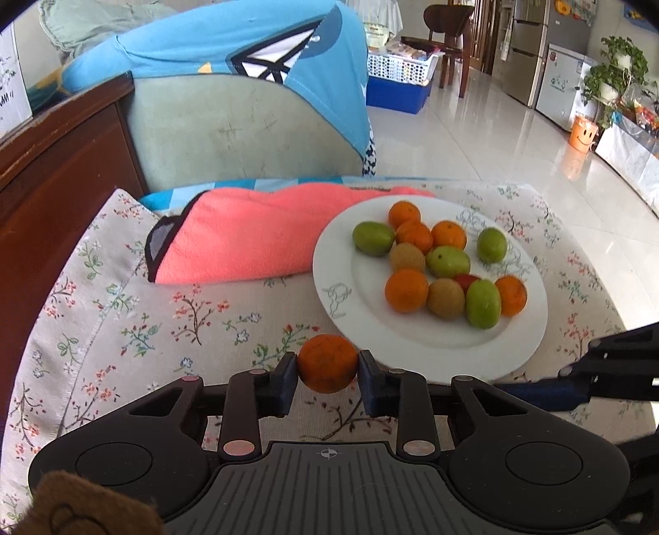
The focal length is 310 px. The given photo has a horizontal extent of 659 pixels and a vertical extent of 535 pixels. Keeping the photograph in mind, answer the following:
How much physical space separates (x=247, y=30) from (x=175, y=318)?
1.010 ft

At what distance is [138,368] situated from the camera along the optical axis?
0.19 m

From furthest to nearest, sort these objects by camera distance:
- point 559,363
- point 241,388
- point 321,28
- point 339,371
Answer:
point 321,28
point 559,363
point 339,371
point 241,388

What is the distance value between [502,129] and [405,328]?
6.415ft

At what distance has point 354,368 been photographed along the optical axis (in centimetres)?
13.7

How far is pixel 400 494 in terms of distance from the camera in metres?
0.05

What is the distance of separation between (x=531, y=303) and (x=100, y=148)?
1.554 ft

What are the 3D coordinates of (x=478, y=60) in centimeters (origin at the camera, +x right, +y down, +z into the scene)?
(220.8, -334.6, 327.5)

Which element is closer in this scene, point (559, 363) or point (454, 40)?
point (559, 363)

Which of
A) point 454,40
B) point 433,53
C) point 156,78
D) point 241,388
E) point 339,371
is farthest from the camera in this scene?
point 454,40

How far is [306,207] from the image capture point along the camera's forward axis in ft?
0.94

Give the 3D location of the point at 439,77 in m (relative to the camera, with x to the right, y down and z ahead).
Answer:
(0.952, -1.804, 2.119)

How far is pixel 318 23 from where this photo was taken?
24.1cm

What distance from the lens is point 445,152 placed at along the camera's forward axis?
1176mm

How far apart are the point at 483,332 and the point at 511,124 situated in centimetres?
212.7

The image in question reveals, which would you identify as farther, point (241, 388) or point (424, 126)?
point (424, 126)

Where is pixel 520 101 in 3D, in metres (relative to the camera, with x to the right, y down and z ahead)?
(1.897, -1.829, 2.227)

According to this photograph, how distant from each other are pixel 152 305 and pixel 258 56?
0.28 m

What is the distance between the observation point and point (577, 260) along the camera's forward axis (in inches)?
10.87

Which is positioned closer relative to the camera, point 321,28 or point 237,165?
point 321,28

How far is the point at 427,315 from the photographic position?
221 millimetres

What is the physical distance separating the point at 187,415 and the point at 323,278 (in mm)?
167

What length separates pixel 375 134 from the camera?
1.28 meters
